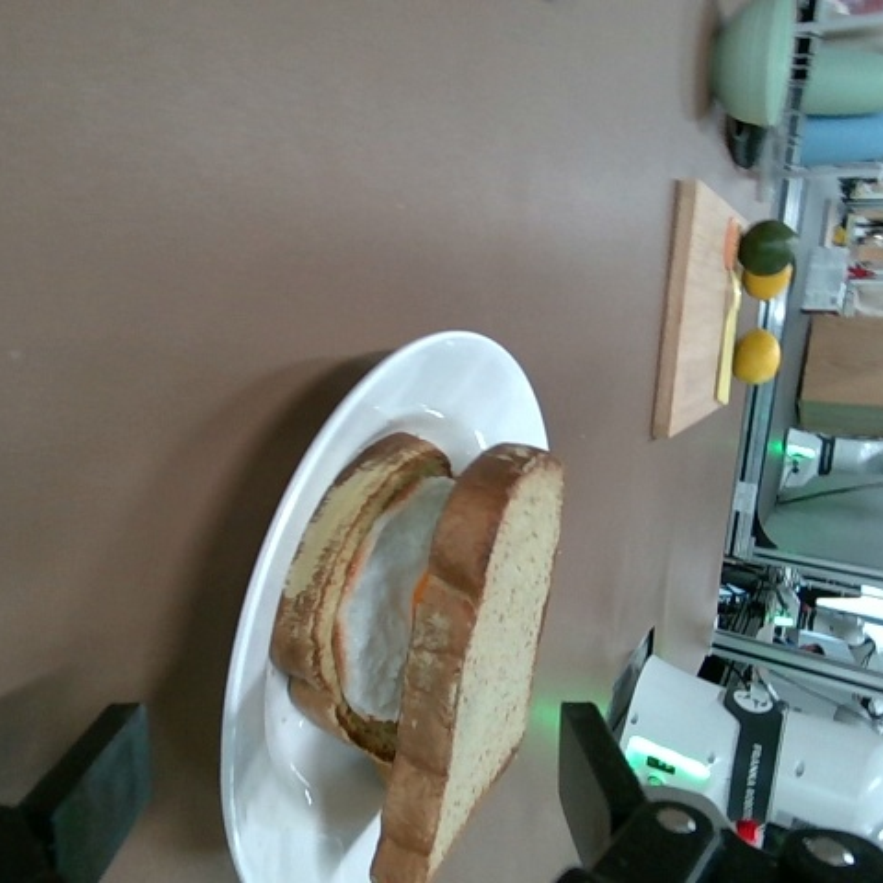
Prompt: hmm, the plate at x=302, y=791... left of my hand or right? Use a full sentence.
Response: Aligning the TCP with the plate at x=302, y=791 requires a shift to the left.

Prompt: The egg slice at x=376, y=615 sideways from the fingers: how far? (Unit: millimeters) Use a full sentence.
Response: The TCP must translate sideways to align with the egg slice at x=376, y=615, by 2 millimeters to the right.

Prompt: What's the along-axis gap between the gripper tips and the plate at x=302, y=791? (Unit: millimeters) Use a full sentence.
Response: To be level with the plate at x=302, y=791, the gripper must still advance 78 millimeters.

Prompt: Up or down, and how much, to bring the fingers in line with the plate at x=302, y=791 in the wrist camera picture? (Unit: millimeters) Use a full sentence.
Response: The vertical component of the plate at x=302, y=791's offset from the gripper axis, in the wrist image, is 65 millimeters down.

